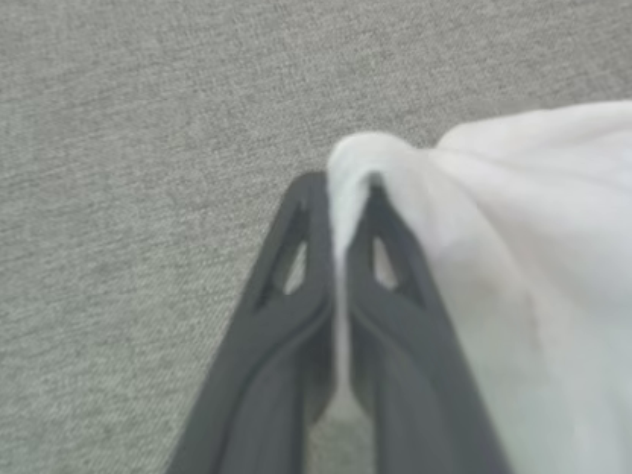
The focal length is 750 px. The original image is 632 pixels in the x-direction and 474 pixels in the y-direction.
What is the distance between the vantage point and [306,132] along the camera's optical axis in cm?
18.4

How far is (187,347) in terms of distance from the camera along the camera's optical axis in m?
0.164

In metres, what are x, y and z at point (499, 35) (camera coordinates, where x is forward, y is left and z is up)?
(0.190, -0.049, 0.054)

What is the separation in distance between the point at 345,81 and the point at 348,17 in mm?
22

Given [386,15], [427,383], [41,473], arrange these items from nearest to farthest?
[427,383] → [41,473] → [386,15]

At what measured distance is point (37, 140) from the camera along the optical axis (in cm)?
19.1

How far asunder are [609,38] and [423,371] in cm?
14.7

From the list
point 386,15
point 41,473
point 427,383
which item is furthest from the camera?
point 386,15

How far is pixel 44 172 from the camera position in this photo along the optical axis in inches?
7.33

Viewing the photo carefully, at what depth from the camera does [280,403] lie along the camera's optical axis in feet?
0.240

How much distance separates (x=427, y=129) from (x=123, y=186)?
75mm

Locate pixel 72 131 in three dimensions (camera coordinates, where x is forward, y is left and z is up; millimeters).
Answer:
(191, 61, 27)

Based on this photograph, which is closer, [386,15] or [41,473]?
[41,473]

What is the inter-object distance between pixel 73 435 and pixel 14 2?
0.126 meters

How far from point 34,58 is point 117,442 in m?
0.106

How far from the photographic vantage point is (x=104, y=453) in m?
0.158

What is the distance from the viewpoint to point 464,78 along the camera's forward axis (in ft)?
0.607

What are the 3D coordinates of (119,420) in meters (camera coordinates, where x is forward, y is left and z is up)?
(0.160, 0.039, -0.037)

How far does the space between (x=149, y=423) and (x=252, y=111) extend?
0.077 metres

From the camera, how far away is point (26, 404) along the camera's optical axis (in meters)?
0.163

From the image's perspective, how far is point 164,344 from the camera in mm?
165
